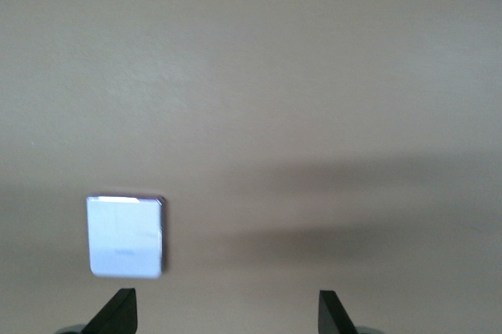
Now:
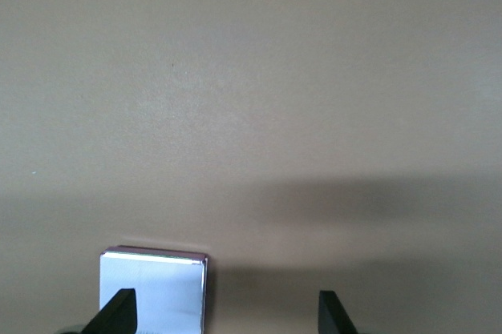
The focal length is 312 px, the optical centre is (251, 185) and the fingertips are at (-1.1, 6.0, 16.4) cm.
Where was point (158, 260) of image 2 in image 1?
[128, 201]
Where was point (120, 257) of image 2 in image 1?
[102, 200]
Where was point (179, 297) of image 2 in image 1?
[143, 225]
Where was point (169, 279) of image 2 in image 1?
[136, 213]
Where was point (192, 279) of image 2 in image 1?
[152, 213]
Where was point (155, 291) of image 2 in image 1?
[126, 221]
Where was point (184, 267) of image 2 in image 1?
[146, 204]
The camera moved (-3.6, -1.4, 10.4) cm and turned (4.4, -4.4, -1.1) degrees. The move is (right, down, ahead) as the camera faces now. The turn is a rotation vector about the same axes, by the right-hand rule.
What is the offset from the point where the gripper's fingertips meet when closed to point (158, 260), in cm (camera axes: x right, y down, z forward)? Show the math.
Match in image 1: (128, 201)
Lens distortion: small
Corrected for the turn = (128, 201) rotated by (-4.4, 4.4, 1.1) degrees = (154, 222)
Disparity in y = 222 − 260 = -38 px
Pixels from centre = 222 − 185 = 37 px
Depth = (focal length × move down − pixels from centre × move ahead) ÷ disparity = (312 × (-1.4) − 37 × 10.4) ÷ (-38) = (-436.8 − 384.8) ÷ (-38) = -821.6 ÷ (-38) = 21.6 cm
Right of the camera = (x − centre x) × depth ÷ focal length = (158 − 251) × 21.6 ÷ 312 = -6.4 cm
Down from the camera = (y − centre y) × depth ÷ focal length = (260 − 185) × 21.6 ÷ 312 = 5.2 cm
From the fingertips = (right, down, depth) − fingertips = (-6.4, 5.2, 21.6) − (-1.1, 6.0, 16.4) = (-5.3, -0.8, 5.2) cm
Between the fingers? no
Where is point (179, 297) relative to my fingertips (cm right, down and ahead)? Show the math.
Match in image 1: (143, 225)
Lens distortion: small
Corrected for the turn = (143, 225) rotated by (-4.4, 4.4, 1.1) degrees = (167, 247)
Disparity in y = 247 − 297 = -50 px
Pixels from centre = 247 − 185 = 62 px
Depth = (focal length × move down − pixels from centre × move ahead) ÷ disparity = (312 × (-1.4) − 62 × 10.4) ÷ (-50) = (-436.8 − 644.8) ÷ (-50) = -1081.6 ÷ (-50) = 21.6 cm
Right of the camera = (x − centre x) × depth ÷ focal length = (179 − 251) × 21.6 ÷ 312 = -5.0 cm
Down from the camera = (y − centre y) × depth ÷ focal length = (297 − 185) × 21.6 ÷ 312 = 7.8 cm
From the fingertips = (right, down, depth) − fingertips = (-5.0, 7.8, 21.6) − (-1.1, 6.0, 16.4) = (-3.9, 1.8, 5.2) cm
Between the fingers? no
